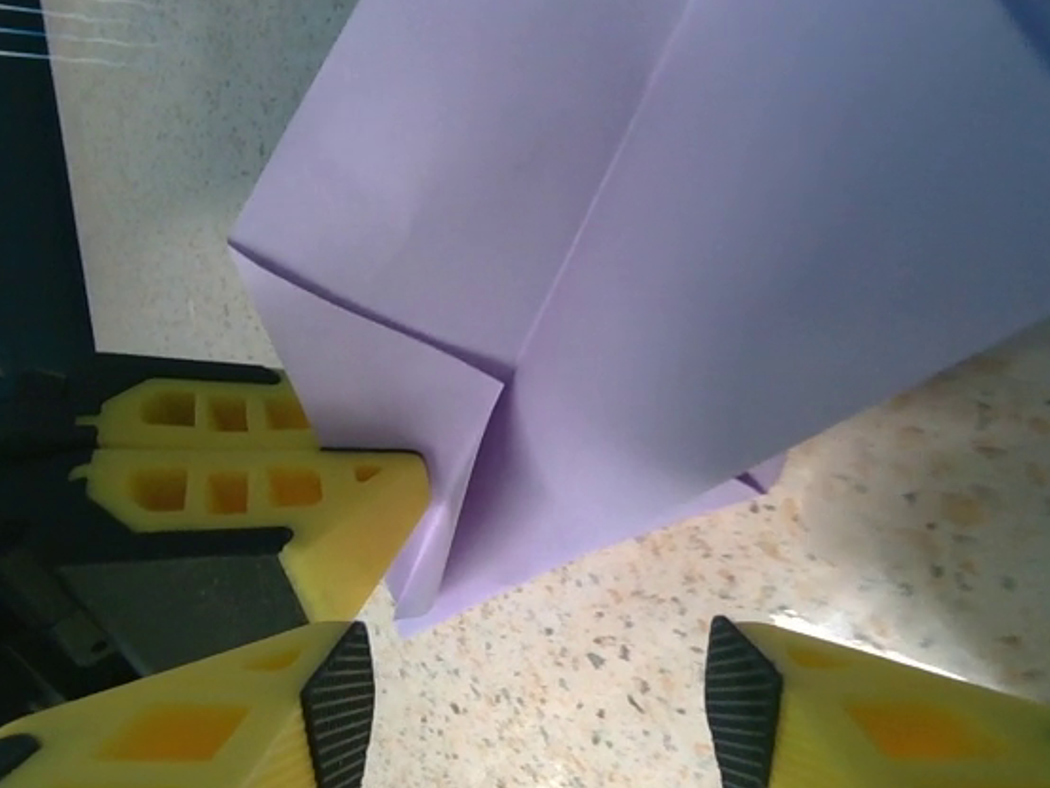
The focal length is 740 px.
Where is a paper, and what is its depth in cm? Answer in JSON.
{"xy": [626, 203], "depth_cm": 12.4}
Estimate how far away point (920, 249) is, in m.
0.089
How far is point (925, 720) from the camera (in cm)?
6.9
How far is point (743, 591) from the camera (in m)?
0.119
